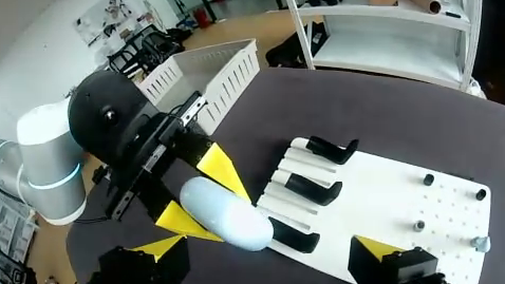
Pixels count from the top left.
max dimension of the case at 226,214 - 0.056 m
